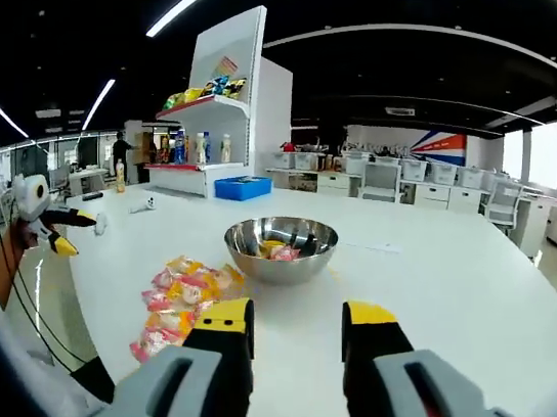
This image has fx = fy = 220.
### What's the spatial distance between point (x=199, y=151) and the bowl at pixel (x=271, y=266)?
99.6 cm.

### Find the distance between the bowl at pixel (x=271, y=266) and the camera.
29.5 cm.

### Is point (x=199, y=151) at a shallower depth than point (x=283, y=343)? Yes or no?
No.

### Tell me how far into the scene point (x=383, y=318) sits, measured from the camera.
7.9 cm.

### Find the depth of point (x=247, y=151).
128.2 cm.

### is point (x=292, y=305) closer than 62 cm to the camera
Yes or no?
Yes.

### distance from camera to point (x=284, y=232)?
44.8 cm.

